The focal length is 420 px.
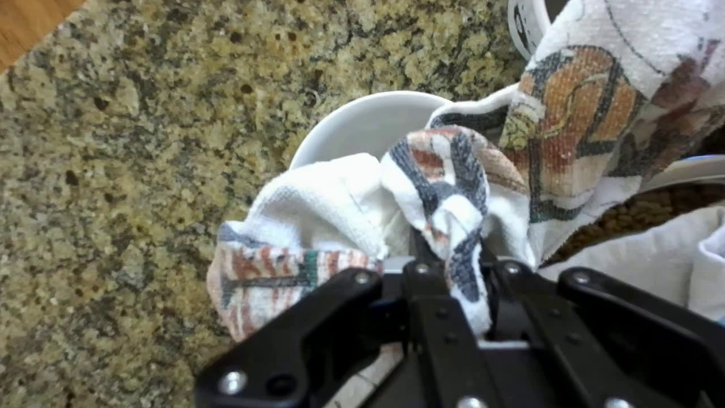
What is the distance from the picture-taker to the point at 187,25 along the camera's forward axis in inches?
10.38

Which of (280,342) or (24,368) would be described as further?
(24,368)

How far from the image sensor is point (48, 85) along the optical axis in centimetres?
28.2

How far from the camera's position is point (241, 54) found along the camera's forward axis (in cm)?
26.6

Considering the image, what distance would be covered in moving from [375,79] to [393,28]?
1.27 inches

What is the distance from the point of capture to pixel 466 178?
152 mm

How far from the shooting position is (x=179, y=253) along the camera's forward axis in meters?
0.307

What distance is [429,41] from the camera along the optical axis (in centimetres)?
25.6

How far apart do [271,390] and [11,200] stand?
0.332 meters

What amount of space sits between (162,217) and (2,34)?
2.211 feet

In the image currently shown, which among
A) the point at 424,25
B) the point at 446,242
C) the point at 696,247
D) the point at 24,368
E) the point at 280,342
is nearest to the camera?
the point at 280,342

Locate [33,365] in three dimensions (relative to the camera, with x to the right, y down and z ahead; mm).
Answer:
(-277, 134, 347)

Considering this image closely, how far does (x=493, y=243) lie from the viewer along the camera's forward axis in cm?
16.0

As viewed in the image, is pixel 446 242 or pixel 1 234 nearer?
pixel 446 242

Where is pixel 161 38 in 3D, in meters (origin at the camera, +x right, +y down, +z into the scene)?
(-0.132, -0.107, 0.267)

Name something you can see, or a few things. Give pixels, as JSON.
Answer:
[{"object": "towel", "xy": [325, 199]}]

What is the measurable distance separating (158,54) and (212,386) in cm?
25.4

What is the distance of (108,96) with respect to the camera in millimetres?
280
